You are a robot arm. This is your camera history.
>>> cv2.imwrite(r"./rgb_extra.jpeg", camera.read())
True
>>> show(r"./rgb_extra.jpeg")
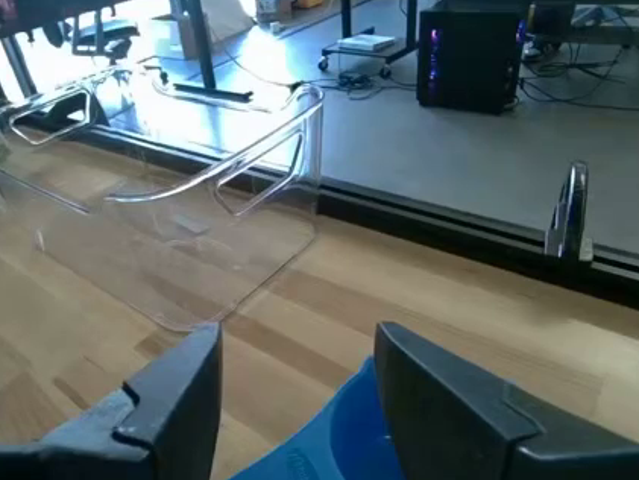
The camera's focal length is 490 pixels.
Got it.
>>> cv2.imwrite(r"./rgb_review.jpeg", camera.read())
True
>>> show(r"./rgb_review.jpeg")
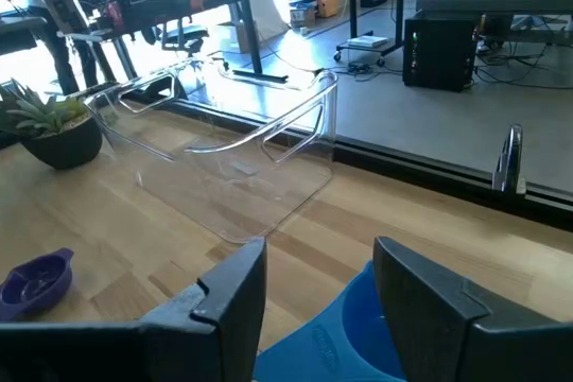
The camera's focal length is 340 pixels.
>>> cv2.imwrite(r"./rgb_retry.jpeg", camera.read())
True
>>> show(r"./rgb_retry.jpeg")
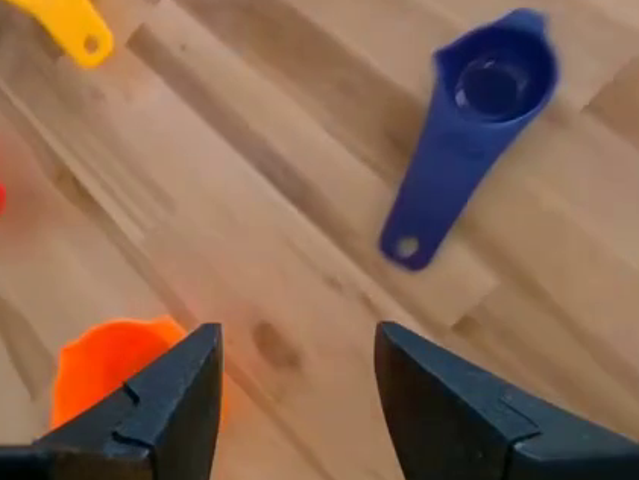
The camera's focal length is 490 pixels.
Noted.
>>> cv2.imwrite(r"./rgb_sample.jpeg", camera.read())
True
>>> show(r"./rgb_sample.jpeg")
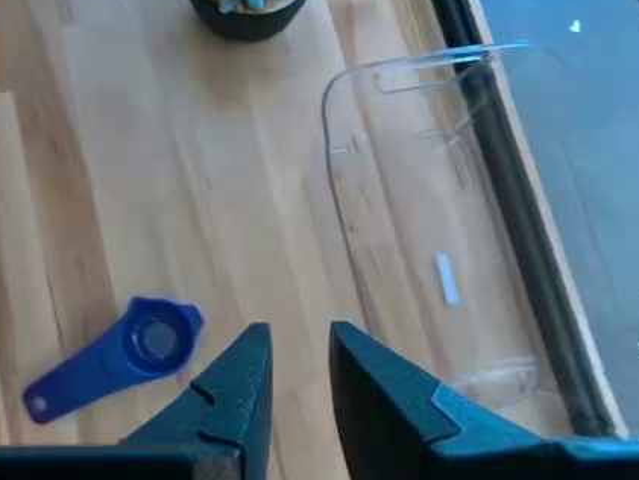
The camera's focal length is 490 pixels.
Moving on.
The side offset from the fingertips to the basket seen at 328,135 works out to 46 mm to the right.
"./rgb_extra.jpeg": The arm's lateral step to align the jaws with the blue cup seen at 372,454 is 41 mm to the right.
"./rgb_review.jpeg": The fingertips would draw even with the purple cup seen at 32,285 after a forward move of 153 mm.
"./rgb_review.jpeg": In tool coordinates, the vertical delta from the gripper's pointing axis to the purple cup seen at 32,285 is 125 mm down.
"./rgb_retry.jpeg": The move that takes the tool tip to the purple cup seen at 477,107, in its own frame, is 102 mm to the right, 40 mm up and 168 mm forward.
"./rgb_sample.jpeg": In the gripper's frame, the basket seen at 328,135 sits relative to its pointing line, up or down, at 8 mm up.
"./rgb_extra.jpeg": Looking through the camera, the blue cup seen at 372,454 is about 222 mm away.
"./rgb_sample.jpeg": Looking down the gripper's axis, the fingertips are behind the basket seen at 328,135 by 319 mm.
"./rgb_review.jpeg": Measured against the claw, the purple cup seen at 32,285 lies left.
